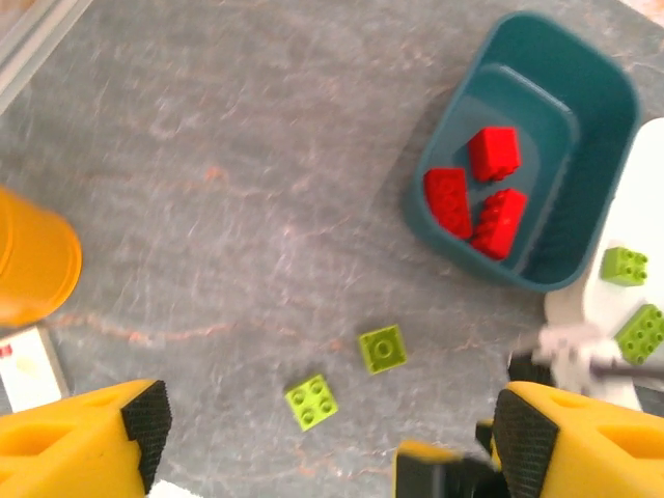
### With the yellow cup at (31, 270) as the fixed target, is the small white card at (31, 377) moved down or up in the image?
up

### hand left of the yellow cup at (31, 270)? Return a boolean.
false

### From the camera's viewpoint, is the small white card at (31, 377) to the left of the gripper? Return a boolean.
true

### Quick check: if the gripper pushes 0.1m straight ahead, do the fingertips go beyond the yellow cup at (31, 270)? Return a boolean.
false

